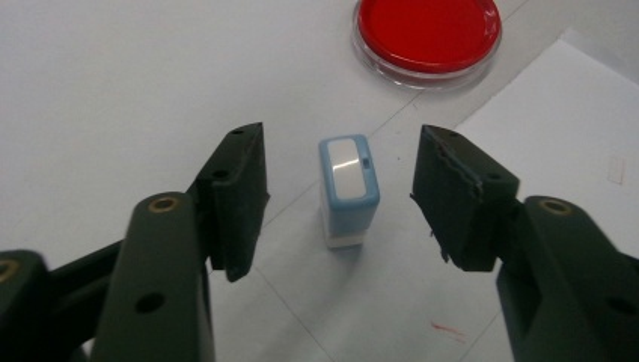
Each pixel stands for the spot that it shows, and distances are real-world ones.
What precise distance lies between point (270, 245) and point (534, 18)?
199 mm

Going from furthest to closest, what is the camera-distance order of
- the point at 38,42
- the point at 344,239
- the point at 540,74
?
the point at 38,42
the point at 540,74
the point at 344,239

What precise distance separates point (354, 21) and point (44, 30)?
190 mm

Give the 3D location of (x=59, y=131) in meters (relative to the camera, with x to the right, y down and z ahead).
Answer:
(-0.137, -0.026, 0.170)

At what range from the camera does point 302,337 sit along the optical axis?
0.420 ft

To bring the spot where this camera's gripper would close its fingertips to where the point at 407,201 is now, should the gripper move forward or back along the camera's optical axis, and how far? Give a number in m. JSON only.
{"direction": "forward", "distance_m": 0.041}

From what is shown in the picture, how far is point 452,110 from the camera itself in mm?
168

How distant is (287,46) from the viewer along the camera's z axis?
189 millimetres

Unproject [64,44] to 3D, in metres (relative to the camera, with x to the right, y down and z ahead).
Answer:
(-0.154, -0.082, 0.195)

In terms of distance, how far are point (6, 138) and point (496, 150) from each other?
24.9cm

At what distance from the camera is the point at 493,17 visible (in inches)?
6.84

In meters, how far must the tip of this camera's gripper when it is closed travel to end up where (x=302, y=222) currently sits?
0.047

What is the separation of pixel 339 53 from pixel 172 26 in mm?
104

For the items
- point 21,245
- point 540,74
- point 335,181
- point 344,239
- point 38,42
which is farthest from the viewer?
point 38,42

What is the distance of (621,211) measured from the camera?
5.67 inches

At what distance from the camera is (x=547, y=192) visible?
148 mm

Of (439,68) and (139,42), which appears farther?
(139,42)

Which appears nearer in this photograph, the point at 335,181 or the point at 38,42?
the point at 335,181

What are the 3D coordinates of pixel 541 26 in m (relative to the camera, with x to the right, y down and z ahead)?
(0.130, -0.090, 0.189)

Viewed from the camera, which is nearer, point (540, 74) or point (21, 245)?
point (21, 245)

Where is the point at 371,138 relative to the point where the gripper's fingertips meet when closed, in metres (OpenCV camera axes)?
(0.021, -0.017, 0.055)

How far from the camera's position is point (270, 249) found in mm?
142

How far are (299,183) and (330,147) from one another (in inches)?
2.46

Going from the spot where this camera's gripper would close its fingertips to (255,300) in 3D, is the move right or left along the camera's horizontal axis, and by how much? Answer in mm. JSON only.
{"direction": "left", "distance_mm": 31}

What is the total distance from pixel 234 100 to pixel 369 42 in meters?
0.077

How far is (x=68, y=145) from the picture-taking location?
0.547 feet

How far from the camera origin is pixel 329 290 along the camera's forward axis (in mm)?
135
